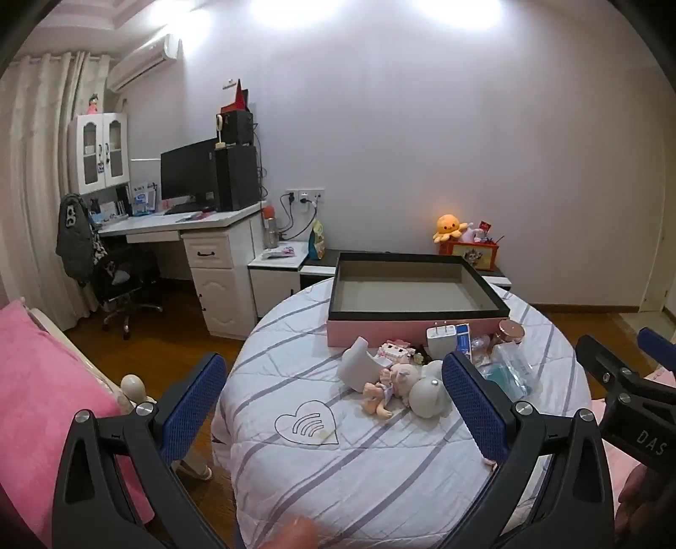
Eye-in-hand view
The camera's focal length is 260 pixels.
From this vantage point, how far off is the spot at pixel 321,256? Use meters. Digits only. 1.55
Camera-to-spot at pixel 272,119 range? Use meters. Digits only. 1.39
Distance of the spot at pixel 294,283 from the lens? Use meters. Digits only. 1.40
does the camera sit more than 0.17 metres from the spot at pixel 256,347
(Y/N) Y
Say which is nearer to the lens: the spot at pixel 243,274 or the spot at pixel 385,302. spot at pixel 385,302
Please tell me the depth of the spot at pixel 196,82 as seen from the camera. Use meters. Digits only. 1.32
